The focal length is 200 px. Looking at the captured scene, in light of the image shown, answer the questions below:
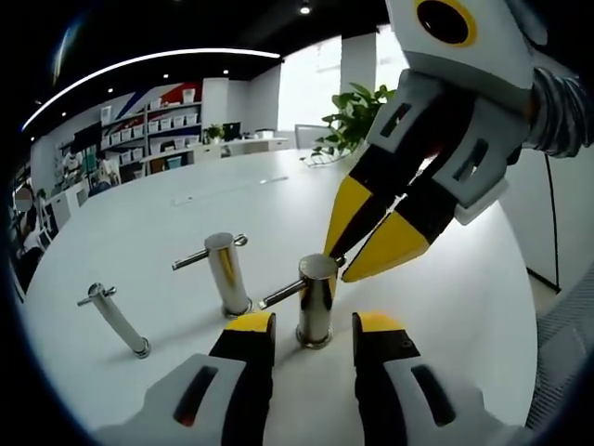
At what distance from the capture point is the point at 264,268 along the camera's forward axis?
0.607 ft

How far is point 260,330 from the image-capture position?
82 millimetres

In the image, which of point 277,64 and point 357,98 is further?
point 277,64

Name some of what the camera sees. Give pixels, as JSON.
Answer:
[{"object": "thin cotter pin", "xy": [281, 294]}]

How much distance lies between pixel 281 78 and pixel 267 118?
1068 mm

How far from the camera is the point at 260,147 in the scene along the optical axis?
3.204 m

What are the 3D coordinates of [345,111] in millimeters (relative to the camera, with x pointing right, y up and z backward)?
(154, 498, -728)

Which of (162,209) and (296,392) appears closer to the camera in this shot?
(296,392)

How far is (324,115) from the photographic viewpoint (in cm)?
300.4

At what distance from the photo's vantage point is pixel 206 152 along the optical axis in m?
2.252

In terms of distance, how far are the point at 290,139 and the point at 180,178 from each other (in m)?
3.523

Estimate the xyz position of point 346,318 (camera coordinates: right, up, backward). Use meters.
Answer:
(0.028, -0.069, -0.137)

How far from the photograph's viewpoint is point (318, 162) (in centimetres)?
75.2

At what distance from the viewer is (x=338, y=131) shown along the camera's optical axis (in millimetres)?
697

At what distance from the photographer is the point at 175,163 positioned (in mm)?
3437

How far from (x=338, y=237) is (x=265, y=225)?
7.03 inches

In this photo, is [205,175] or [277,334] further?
[205,175]

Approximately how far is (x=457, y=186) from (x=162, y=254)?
0.905 feet
